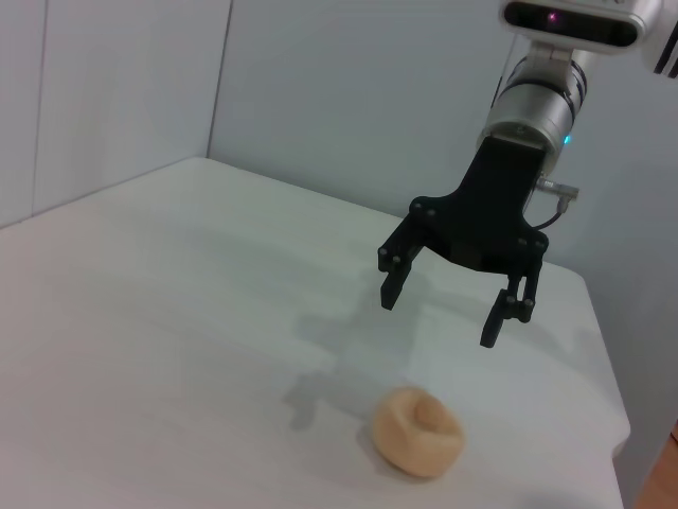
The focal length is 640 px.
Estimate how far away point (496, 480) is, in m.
0.444
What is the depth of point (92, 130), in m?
0.684
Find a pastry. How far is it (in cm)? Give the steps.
Location: (417, 431)
Edge pixels: (378, 403), (453, 462)
Apparent size = √((453 - 378)² + (462 - 403)²) = 95 px
Physical size ≈ 6.1 cm
Distance = focal length · physical size / apparent size = 640 · 6.1 / 95 = 41.1 cm
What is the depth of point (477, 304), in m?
0.713
